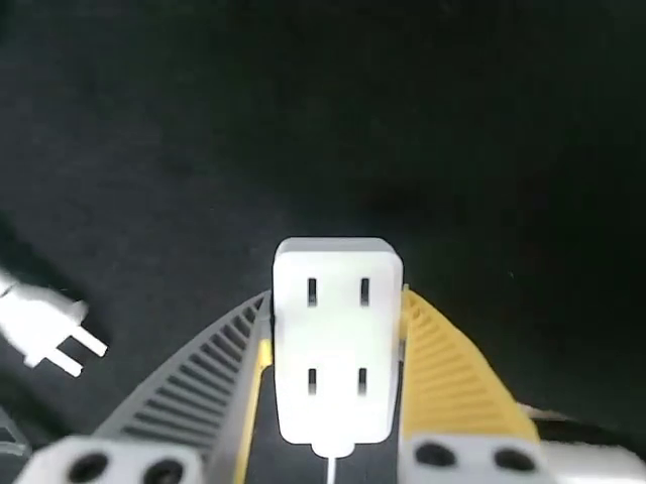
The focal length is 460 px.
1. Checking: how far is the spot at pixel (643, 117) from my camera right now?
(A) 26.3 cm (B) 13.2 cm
B
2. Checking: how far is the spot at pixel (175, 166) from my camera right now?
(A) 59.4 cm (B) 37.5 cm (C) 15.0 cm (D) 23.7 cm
C
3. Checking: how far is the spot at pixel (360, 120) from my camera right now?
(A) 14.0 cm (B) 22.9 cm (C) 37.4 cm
A
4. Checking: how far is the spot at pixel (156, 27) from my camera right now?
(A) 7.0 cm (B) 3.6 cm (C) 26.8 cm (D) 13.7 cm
D
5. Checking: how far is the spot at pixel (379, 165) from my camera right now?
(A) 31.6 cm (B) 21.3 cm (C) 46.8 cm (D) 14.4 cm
D
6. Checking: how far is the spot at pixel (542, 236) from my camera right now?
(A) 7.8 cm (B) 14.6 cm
B
